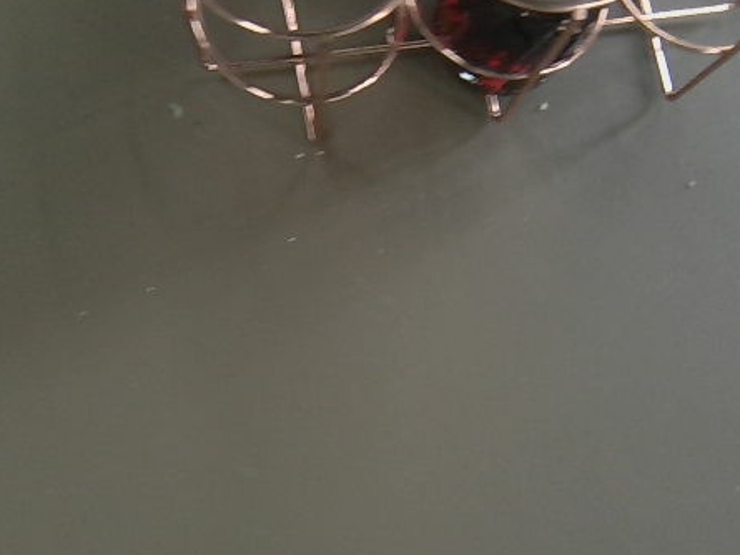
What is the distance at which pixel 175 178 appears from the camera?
0.359 meters

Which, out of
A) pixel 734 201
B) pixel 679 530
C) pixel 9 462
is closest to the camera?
pixel 9 462

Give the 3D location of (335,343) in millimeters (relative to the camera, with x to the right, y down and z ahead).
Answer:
(-16, 30, 355)

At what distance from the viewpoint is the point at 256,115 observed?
0.367m

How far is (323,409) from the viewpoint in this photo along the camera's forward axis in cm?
35.0

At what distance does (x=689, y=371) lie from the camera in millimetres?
370

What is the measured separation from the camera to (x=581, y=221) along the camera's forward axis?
37.5cm

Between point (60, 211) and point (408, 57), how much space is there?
179mm

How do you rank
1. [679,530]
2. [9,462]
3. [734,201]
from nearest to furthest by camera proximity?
[9,462] < [679,530] < [734,201]

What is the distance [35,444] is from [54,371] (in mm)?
33

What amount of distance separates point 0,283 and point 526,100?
0.852ft

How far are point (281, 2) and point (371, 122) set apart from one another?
72 mm

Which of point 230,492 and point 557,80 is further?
point 557,80

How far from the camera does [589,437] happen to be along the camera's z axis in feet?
1.183

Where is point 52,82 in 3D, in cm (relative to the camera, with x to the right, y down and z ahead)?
(-14.7, -9.0, 35.9)

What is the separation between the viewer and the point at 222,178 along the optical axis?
0.361 metres

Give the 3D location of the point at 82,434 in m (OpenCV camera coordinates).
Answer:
(-0.127, 0.069, 0.338)

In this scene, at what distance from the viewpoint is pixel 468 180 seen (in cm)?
37.3

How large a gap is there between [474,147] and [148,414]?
7.74 inches

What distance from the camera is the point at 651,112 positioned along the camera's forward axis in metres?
0.387

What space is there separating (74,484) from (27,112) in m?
0.170

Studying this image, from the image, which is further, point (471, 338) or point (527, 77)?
point (471, 338)
